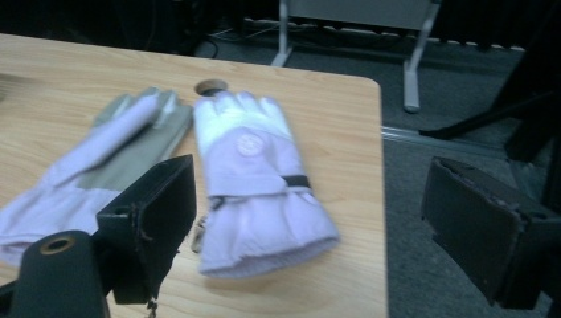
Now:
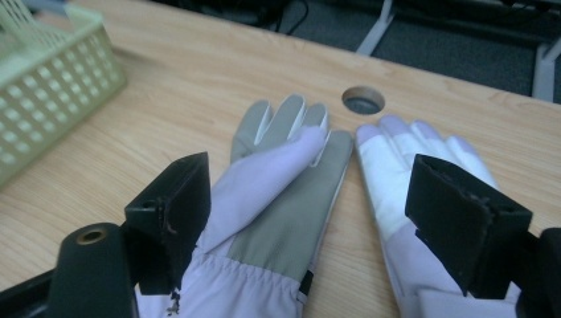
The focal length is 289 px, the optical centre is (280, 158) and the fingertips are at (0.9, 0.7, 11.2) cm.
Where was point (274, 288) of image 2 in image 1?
[109, 198]
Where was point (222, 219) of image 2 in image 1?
[72, 163]
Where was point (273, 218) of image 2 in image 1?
[118, 160]
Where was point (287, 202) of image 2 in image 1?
[131, 149]
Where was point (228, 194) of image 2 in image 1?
[80, 147]
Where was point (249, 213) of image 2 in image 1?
[94, 157]
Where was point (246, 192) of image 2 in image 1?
[93, 144]
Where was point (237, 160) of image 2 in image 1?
[91, 129]
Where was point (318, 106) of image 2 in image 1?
[167, 92]
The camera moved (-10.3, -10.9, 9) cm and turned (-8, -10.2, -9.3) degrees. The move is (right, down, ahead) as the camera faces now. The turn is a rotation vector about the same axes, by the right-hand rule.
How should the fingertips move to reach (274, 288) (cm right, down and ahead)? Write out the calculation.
Same point in image 1: (109, 198)
Lens distortion: small
With the camera's turn undone = (109, 198) rotated by (8, 10.2, 9.3) degrees = (172, 134)
Parallax in y = 134 − 288 = -154 px
Pixels from centre = 134 − 158 = -24 px
Depth = (focal length × move down − pixels from centre × move ahead) ÷ parallax = (289 × (-10.9) − (-24) × 9) ÷ (-154) = (-3150.1 − (-216)) ÷ (-154) = -2934.1 ÷ (-154) = 19.1 cm
Right of the camera = (x − centre x) × depth ÷ focal length = (274 − 280) × 19.1 ÷ 289 = -0.4 cm
Down from the camera = (y − centre y) × depth ÷ focal length = (288 − 158) × 19.1 ÷ 289 = 8.6 cm
From the fingertips = (right, down, depth) − fingertips = (-0.4, 8.6, 19.1) − (0.9, 0.7, 11.2) = (-1.3, 7.9, 7.9) cm
Between the fingers? no
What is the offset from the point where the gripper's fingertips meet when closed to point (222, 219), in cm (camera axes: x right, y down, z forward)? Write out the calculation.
Same point in image 1: (72, 163)
Lens distortion: small
With the camera's turn undone = (72, 163) rotated by (8, 10.2, 9.3) degrees = (144, 97)
Parallax in y = 97 − 219 = -122 px
Pixels from centre = 97 − 158 = -61 px
Depth = (focal length × move down − pixels from centre × move ahead) ÷ parallax = (289 × (-10.9) − (-61) × 9) ÷ (-122) = (-3150.1 − (-549)) ÷ (-122) = -2601.1 ÷ (-122) = 21.3 cm
Right of the camera = (x − centre x) × depth ÷ focal length = (222 − 280) × 21.3 ÷ 289 = -4.3 cm
Down from the camera = (y − centre y) × depth ÷ focal length = (219 − 158) × 21.3 ÷ 289 = 4.5 cm
From the fingertips = (right, down, depth) − fingertips = (-4.3, 4.5, 21.3) − (0.9, 0.7, 11.2) = (-5.2, 3.8, 10.1) cm
Between the fingers? no
